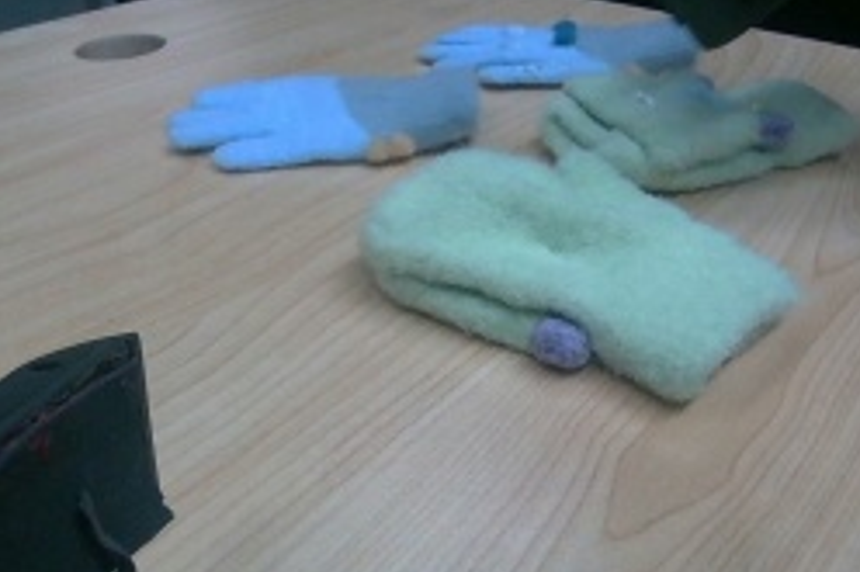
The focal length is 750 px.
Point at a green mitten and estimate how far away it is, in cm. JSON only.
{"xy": [508, 240], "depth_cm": 20.9}
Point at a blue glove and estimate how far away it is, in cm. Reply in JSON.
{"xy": [310, 119], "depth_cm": 31.0}
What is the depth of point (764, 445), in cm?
17.6
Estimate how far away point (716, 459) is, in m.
0.172
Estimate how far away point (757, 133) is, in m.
0.277
